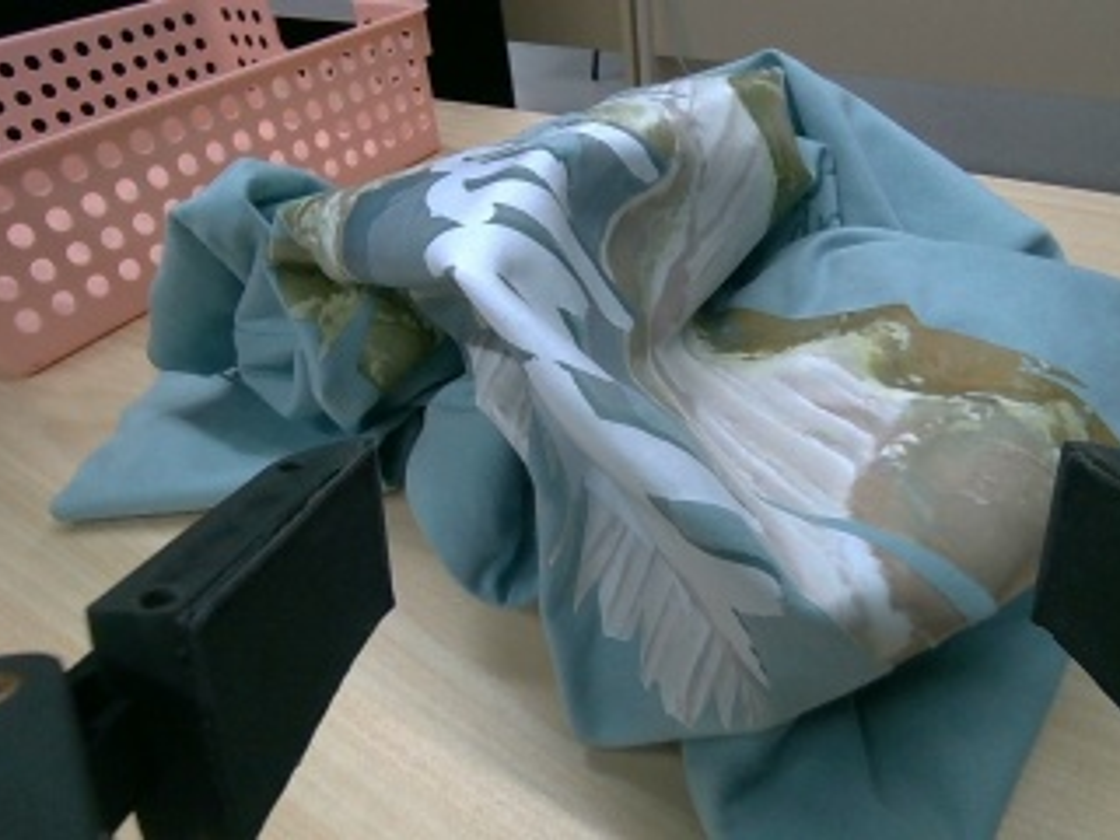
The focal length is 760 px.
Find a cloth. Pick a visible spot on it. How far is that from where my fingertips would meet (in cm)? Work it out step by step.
Where the fingertips would meet: at (702, 464), depth: about 11.2 cm
Cloth: at (750, 358), depth: about 18.0 cm
Forward = object depth - fingertip depth = 18.0 - 11.2 = 6.8 cm
Right of the fingertips: about 1.7 cm
Down from the fingertips: about -2.1 cm
Distance = sqrt(forward^2 + right^2 + down^2) = sqrt(6.8^2 + 1.7^2 + (-2.1)^2) = 7.3 cm
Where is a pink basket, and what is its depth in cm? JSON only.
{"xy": [152, 61], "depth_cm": 50.0}
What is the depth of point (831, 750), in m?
0.16
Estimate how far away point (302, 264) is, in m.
0.22
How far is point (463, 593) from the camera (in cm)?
22.0
